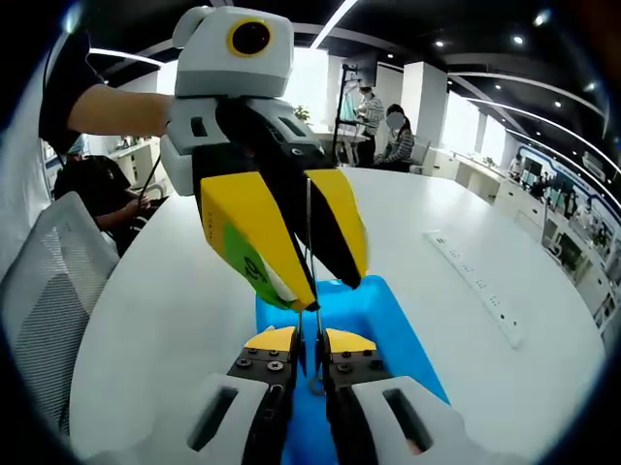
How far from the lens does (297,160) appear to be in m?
0.082

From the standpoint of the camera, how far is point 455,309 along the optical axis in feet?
0.704

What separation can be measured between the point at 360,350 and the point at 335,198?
68 millimetres

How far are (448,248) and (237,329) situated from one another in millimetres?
380

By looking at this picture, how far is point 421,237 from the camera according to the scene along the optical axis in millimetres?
359

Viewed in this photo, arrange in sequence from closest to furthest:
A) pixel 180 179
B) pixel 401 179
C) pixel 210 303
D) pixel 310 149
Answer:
pixel 180 179 → pixel 310 149 → pixel 210 303 → pixel 401 179

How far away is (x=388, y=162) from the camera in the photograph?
1.991m

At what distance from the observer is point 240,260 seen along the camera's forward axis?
0.201ft

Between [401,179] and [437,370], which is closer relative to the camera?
[437,370]

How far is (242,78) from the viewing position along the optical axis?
9.0cm

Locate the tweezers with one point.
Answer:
[309, 228]

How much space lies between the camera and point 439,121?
3.085m

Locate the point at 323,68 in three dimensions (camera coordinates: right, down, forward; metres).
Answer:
(0.236, -3.353, 3.032)

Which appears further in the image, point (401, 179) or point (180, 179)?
point (401, 179)

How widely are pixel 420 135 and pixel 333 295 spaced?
4.215 m

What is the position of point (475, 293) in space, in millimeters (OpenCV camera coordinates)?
(258, 88, 237)

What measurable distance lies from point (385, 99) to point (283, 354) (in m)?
4.644

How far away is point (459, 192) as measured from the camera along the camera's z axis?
69.3cm
